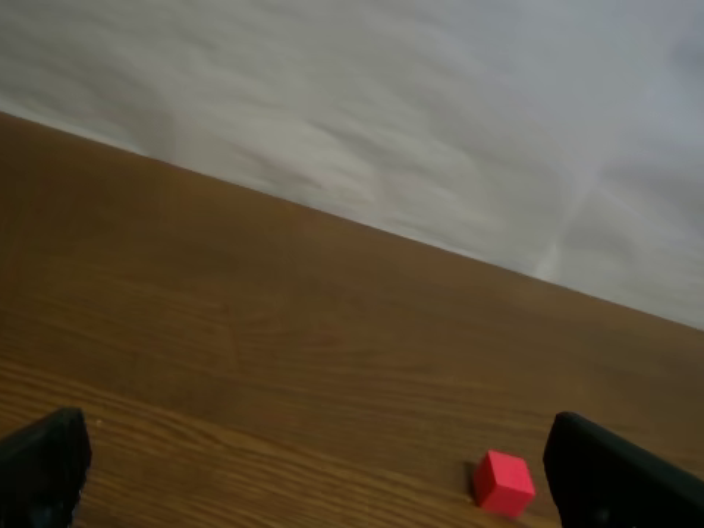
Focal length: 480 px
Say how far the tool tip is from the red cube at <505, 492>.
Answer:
255 millimeters
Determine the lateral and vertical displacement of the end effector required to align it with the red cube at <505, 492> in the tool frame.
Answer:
right: 117 millimeters, down: 184 millimeters
